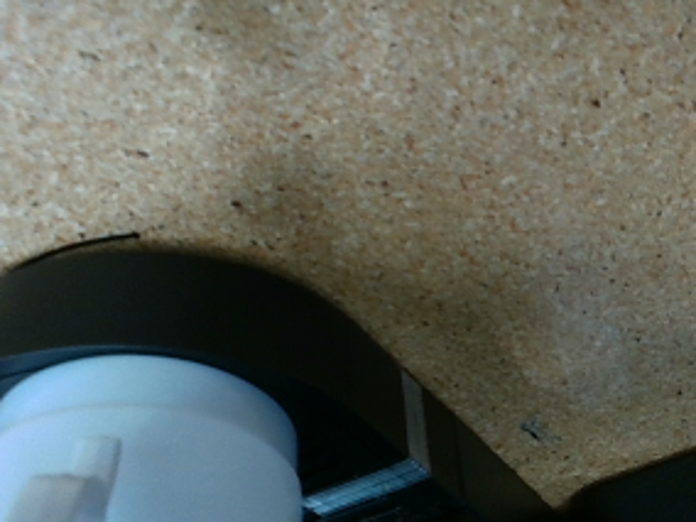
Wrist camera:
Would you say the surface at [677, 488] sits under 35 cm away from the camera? yes
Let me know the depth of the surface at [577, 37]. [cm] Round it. 14 cm
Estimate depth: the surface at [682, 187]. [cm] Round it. 16 cm
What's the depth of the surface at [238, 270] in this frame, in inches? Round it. 7 in
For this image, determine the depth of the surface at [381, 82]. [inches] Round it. 6 in
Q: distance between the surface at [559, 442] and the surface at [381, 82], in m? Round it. 0.14 m
